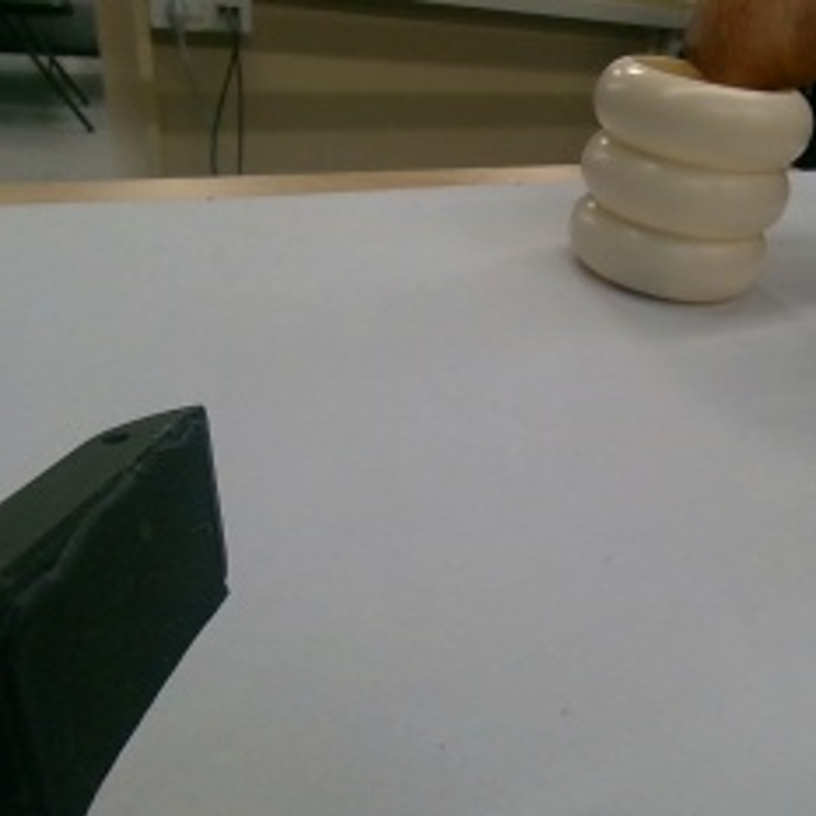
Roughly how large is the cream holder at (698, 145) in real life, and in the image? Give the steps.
Physical size ≈ 9.5 cm
Edges: (653, 296), (710, 86)
Size in pixels = sqrt((710 - 653)^2 + (296 - 86)^2) = 218 px
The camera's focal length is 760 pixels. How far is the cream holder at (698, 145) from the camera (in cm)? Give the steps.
Distance = focal length * physical size / size in pixels = 760 * 9.5 / 218 = 33.1 cm
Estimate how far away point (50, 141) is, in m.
2.588
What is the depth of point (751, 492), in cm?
25.3
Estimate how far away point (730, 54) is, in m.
0.338
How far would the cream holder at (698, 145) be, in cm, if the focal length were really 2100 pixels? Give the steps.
Distance = focal length * physical size / size in pixels = 2100 * 9.5 / 218 = 91.5 cm
